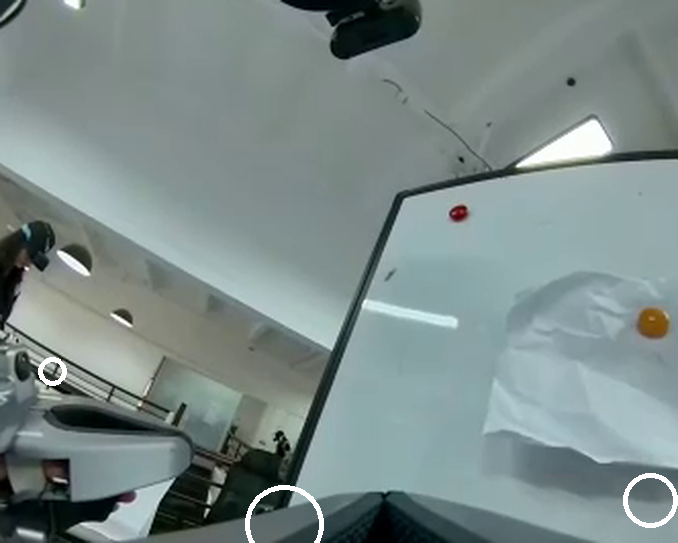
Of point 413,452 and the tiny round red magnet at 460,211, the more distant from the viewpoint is the tiny round red magnet at 460,211.
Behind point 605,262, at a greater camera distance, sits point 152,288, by 5932 millimetres.
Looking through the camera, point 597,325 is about 235 millimetres away.
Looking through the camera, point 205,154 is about 3106 millimetres away.
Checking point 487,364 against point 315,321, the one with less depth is point 487,364.
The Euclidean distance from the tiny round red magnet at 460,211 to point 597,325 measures 279 millimetres.
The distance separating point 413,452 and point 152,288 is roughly 7171 millimetres.
